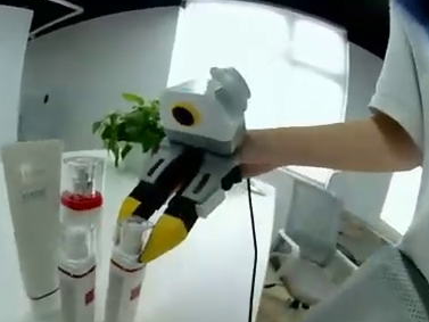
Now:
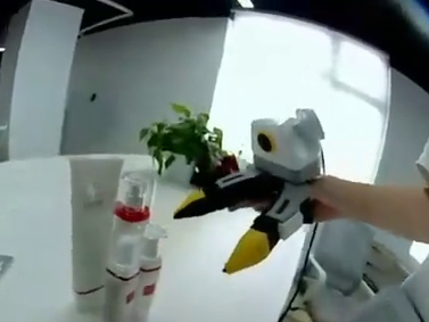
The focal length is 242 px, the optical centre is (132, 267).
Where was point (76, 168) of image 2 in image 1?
[9, 156]
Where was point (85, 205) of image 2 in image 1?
[25, 196]
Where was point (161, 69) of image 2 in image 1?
[112, 64]
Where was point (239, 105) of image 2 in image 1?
hidden
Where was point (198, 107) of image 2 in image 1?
[152, 96]
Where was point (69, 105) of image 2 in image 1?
[23, 109]
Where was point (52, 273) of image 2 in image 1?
[7, 281]
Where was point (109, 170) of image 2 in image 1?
[47, 153]
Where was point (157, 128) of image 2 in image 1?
[110, 119]
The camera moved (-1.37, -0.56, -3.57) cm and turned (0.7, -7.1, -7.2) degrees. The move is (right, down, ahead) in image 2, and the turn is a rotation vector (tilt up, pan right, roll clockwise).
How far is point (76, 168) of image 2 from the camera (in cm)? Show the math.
In image 1: (9, 156)
Lens distortion: too large to triangulate
Depth ≈ 20.2 cm
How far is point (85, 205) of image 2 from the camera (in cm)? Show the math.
In image 1: (25, 196)
Lens distortion: too large to triangulate
Depth ≈ 22.5 cm
